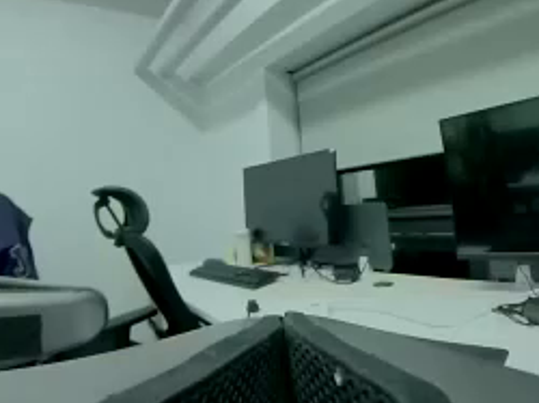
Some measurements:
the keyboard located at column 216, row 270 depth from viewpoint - 49.0 inches
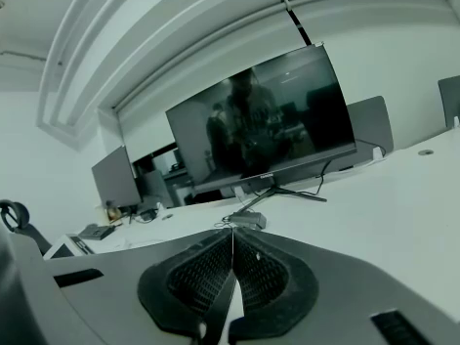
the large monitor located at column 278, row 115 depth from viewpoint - 16.7 inches
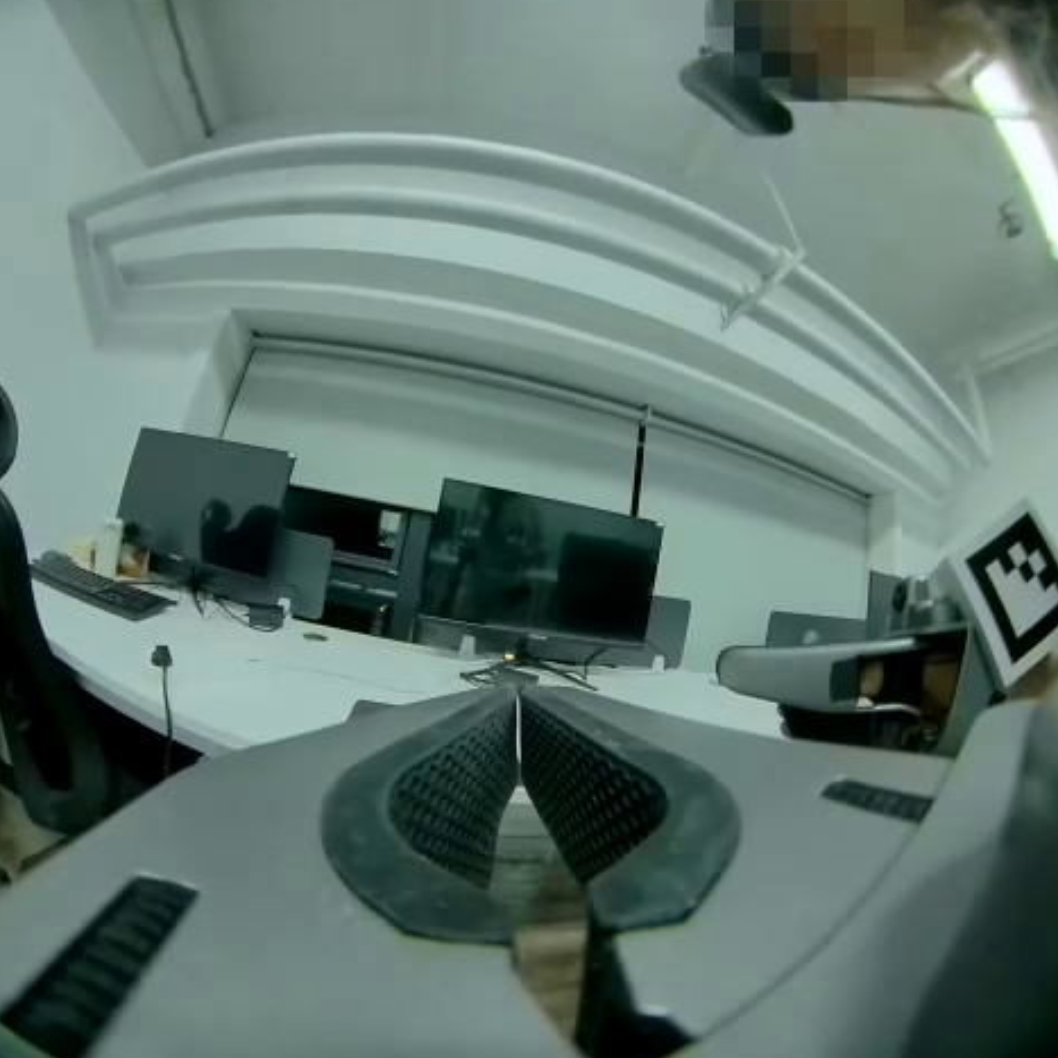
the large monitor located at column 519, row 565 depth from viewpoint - 32.9 inches
